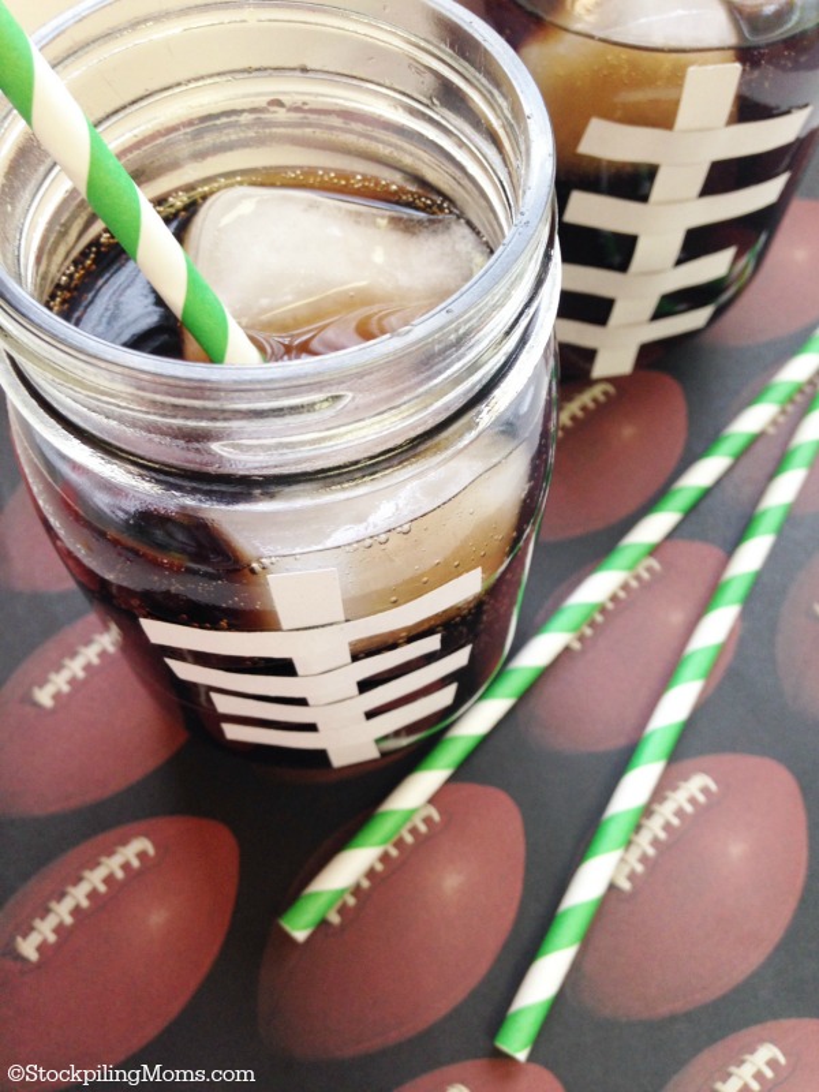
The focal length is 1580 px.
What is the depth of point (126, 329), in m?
0.255
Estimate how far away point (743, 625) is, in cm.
31.3
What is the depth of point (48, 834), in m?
0.288
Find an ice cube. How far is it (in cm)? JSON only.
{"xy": [397, 530], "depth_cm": 23.3}
